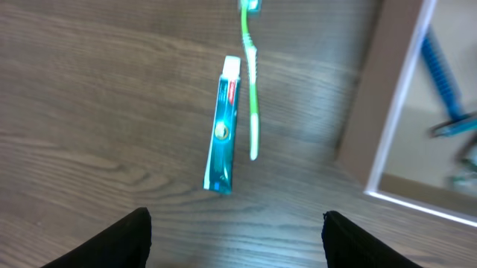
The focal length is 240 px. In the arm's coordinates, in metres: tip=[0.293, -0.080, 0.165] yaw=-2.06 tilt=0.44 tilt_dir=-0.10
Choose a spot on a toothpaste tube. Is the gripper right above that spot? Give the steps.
Toothpaste tube: at (218, 178)
Where the gripper would land: (266, 158)
Gap right in the picture ≈ -0.052 m
Gap up in the picture ≈ -0.022 m
Picture right, in the arm's axes = (cos(yaw), sin(yaw)) = (cos(-2.06), sin(-2.06)) = (-0.470, -0.883)
Picture up, in the arm's axes = (-sin(yaw), cos(yaw)) = (0.883, -0.470)
Move = gap right × picture right + gap up × picture up = -0.052 × (-0.470, -0.883) + (-0.022) × (0.883, -0.470) = (0.005, 0.056) m
New position = tip + move = (0.293, -0.080) + (0.005, 0.056) = (0.298, -0.024) m
Distance to move = √(0.005² + 0.056²) = 0.056 m
Lined up (within 0.02 m)? 0.056 ≥ 0.02, so no
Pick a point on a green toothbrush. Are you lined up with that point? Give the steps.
Green toothbrush: at (250, 49)
Where the gripper would land: (266, 158)
Gap right in the picture ≈ -0.017 m
Gap up in the picture ≈ 0.115 m
Picture right, in the arm's axes = (cos(yaw), sin(yaw)) = (cos(-2.06), sin(-2.06)) = (-0.470, -0.883)
Picture up, in the arm's axes = (-sin(yaw), cos(yaw)) = (0.883, -0.470)
Move = gap right × picture right + gap up × picture up = -0.017 × (-0.470, -0.883) + 0.115 × (0.883, -0.470) = (0.110, -0.039) m
New position = tip + move = (0.293, -0.080) + (0.110, -0.039) = (0.403, -0.119) m
Distance to move = √(0.110² + (-0.039)²) = 0.117 m
Lined up (within 0.02 m)? 0.117 ≥ 0.02, so no
